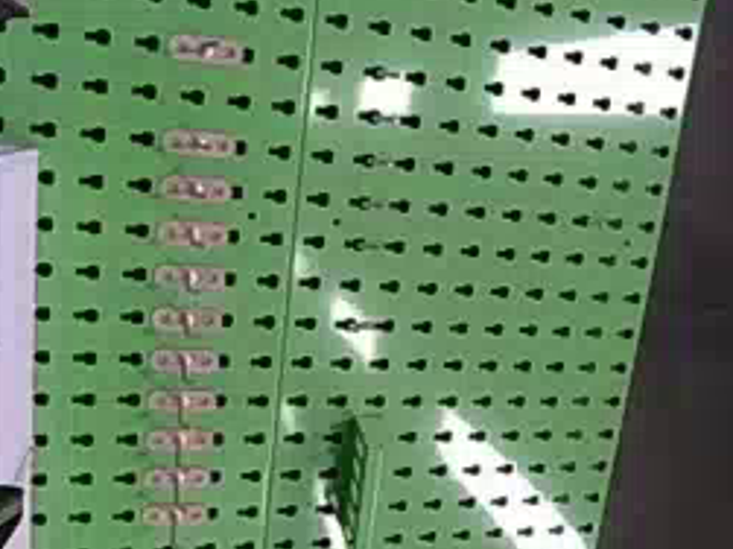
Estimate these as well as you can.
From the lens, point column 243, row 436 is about 30.3 in away.
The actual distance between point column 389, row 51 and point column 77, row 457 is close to 23.1 in.
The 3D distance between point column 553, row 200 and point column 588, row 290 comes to 5.4 in.
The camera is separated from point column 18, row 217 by 22.4 in.
